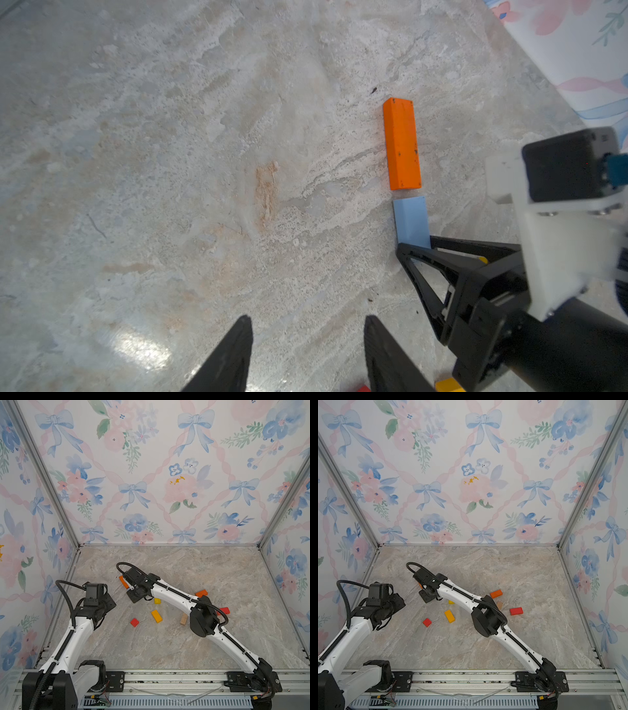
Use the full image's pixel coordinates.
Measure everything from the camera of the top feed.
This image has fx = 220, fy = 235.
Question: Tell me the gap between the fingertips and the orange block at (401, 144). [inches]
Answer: 7.4

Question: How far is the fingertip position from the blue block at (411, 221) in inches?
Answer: 6.3

